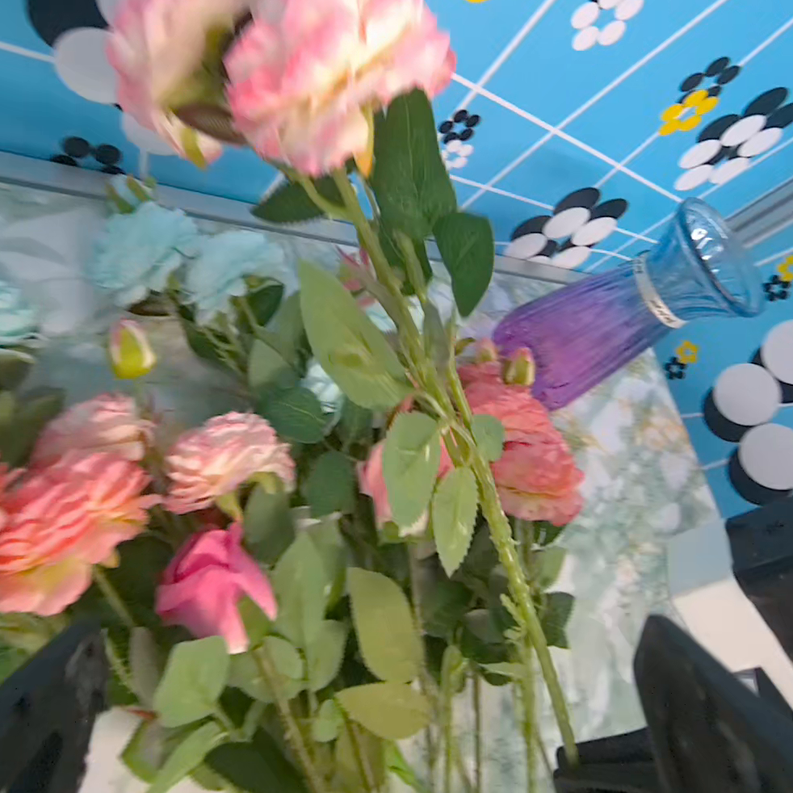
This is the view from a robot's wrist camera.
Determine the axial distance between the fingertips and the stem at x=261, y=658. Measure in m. about 0.106 m
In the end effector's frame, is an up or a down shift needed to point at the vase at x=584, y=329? down
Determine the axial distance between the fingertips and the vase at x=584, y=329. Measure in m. about 0.373 m
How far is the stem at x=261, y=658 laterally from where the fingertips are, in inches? left by 1.9 in
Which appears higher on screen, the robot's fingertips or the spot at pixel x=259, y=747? the robot's fingertips
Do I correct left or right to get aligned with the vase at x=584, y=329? right
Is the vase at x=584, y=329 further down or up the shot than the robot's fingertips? up
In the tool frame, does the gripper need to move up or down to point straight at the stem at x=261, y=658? down
